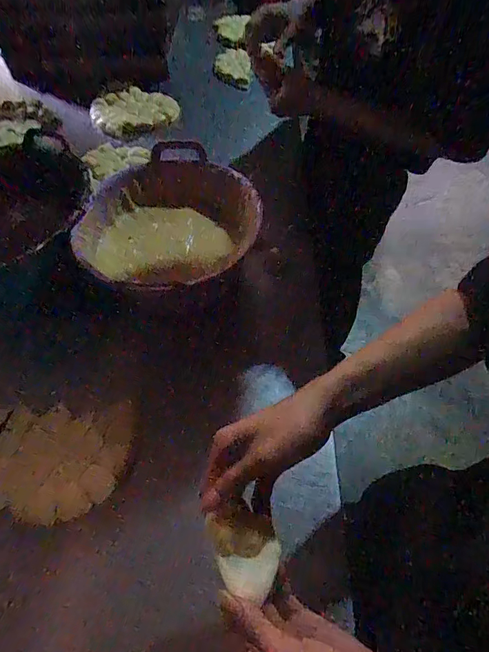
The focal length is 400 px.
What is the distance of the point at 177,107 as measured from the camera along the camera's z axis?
902mm

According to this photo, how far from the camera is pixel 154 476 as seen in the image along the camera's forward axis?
529mm

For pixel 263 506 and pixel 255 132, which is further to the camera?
pixel 255 132

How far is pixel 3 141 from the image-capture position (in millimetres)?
836

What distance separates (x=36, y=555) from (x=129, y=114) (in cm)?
85.0

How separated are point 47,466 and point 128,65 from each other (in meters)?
0.820

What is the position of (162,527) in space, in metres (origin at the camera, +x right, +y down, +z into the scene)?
(-0.103, 0.253, 0.508)

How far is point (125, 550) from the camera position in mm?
494

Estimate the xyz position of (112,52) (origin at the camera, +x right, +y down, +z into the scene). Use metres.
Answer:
(-0.280, -0.581, 0.857)

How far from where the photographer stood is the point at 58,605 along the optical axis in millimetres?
465

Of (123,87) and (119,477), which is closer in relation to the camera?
(119,477)

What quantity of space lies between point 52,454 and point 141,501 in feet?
0.423

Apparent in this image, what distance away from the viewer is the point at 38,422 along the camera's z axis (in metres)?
0.529

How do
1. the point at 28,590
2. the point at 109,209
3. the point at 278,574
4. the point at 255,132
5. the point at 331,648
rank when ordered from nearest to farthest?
the point at 331,648, the point at 278,574, the point at 28,590, the point at 109,209, the point at 255,132

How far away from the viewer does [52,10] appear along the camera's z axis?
32.48 inches

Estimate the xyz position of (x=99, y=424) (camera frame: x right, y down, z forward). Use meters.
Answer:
(-0.193, 0.132, 0.539)

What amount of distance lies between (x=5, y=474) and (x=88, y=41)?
87.1cm

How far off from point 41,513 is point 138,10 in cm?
82.1

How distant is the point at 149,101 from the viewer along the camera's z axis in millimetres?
910

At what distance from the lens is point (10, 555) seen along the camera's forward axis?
473 millimetres

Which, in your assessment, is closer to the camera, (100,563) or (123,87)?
(100,563)

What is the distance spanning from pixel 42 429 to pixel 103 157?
0.556m

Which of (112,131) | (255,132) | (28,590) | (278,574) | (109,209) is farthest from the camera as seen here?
(112,131)
